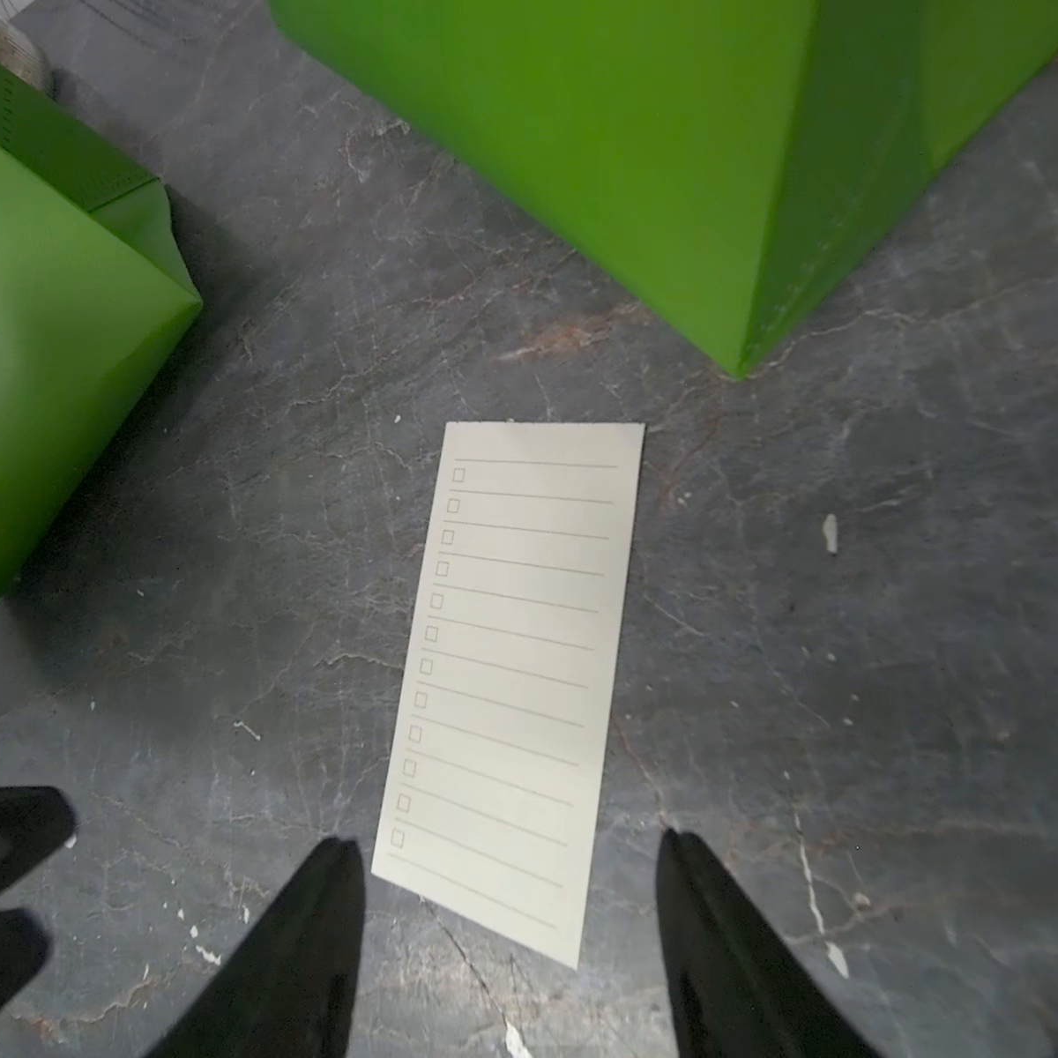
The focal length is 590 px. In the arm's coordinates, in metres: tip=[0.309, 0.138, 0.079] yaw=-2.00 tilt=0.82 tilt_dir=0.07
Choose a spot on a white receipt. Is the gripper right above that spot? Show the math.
White receipt: at (492, 787)
Where the gripper would land: (634, 793)
Error right in the picture ≈ -0.043 m
Error up in the picture ≈ -0.002 m
Picture right, in the arm's axes = (cos(yaw), sin(yaw)) = (cos(-2.00), sin(-2.00)) = (-0.416, -0.909)
Picture up, in the arm's axes = (-sin(yaw), cos(yaw)) = (0.909, -0.416)
Move = error right × picture right + error up × picture up = -0.043 × (-0.416, -0.909) + (-0.002) × (0.909, -0.416) = (0.016, 0.040) m
Goal = tip + move = (0.309, 0.138) + (0.016, 0.040) = (0.325, 0.178) m
Length of the move = √(0.016² + 0.040²) = 0.043 m
Lined up (within 0.02 m)? 0.043 ≥ 0.02, so no
